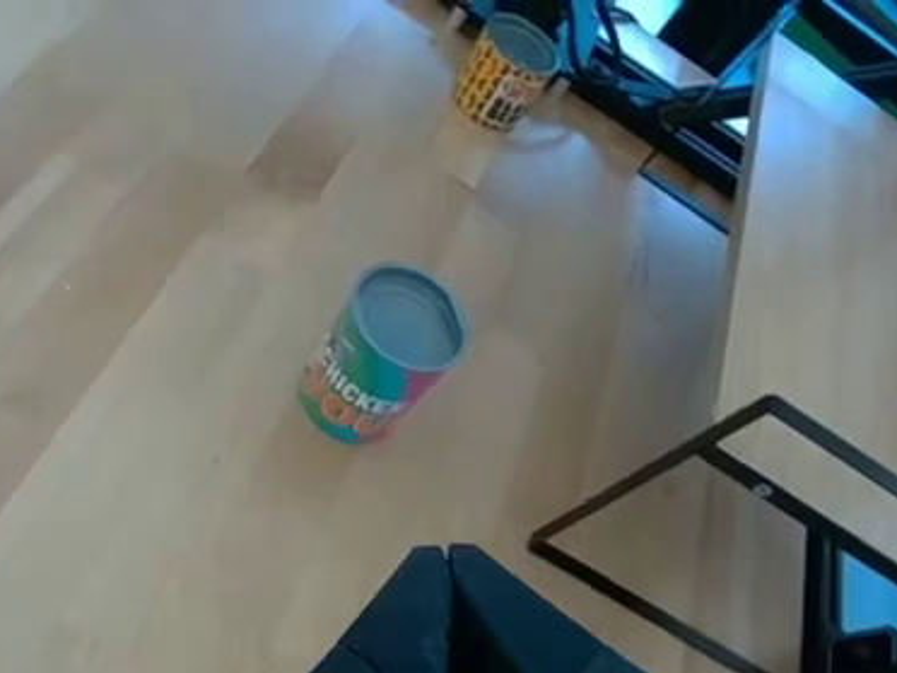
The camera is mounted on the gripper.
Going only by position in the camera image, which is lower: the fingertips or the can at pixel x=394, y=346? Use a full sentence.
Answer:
The fingertips are lower in the camera image.
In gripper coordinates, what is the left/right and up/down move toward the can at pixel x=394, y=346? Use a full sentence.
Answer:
The alignment correction needed for the can at pixel x=394, y=346 in gripper coordinates is 0.3 cm to the right and 3.2 cm down.
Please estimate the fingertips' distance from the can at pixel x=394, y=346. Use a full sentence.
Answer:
From the fingertips, the distance to the can at pixel x=394, y=346 comes to 28.6 cm.
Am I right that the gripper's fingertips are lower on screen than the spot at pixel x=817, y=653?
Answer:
No.
